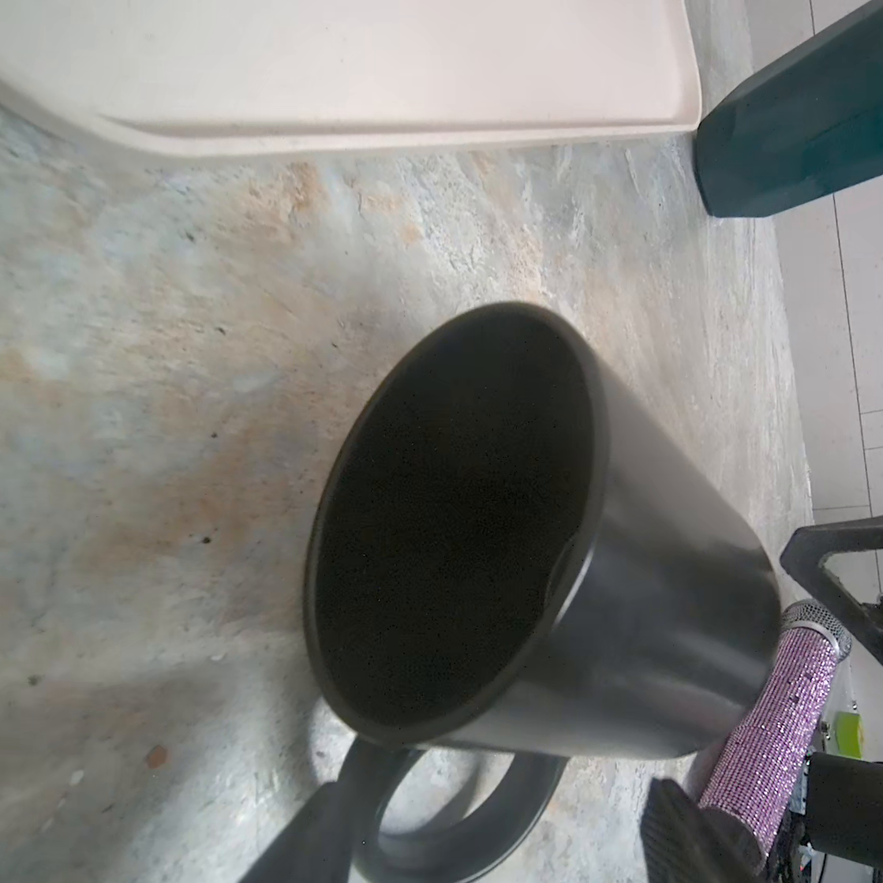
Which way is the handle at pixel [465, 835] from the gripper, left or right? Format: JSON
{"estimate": "left"}
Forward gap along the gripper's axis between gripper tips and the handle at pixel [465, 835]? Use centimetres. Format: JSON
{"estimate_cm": 2.7}
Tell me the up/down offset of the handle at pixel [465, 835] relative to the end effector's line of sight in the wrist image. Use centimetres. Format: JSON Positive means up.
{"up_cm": -5.3}
